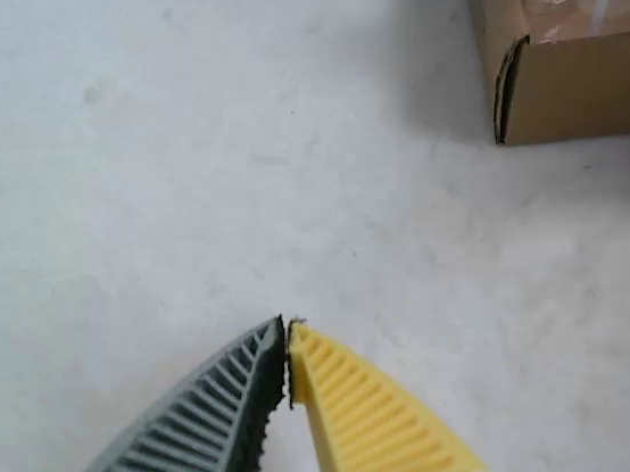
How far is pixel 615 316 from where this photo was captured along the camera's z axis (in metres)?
0.17

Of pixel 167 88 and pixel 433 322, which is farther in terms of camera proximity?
pixel 167 88

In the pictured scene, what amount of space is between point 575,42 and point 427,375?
0.11 meters

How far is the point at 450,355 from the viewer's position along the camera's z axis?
6.78 inches

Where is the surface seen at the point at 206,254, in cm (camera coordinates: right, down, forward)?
(-4.5, 0.8, 21.3)

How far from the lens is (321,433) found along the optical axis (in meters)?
0.10

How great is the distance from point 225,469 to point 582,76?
16.1cm

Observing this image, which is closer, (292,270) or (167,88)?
(292,270)

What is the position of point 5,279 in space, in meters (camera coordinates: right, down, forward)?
(-0.137, 0.019, 0.230)

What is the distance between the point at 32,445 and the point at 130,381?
1.61 inches

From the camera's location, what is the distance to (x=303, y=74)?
0.827ft

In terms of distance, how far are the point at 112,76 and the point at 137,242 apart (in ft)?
0.37

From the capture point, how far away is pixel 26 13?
0.34 m

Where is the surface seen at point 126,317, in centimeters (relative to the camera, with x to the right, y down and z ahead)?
(-7.5, 3.3, 20.6)

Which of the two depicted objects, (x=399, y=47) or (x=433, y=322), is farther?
(x=399, y=47)

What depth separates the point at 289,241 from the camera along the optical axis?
0.21m

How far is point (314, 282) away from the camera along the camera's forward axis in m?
0.20

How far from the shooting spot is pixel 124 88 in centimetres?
27.7

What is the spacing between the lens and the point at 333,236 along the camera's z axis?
204 mm

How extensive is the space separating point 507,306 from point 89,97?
0.774 ft

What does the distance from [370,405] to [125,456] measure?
0.148 ft
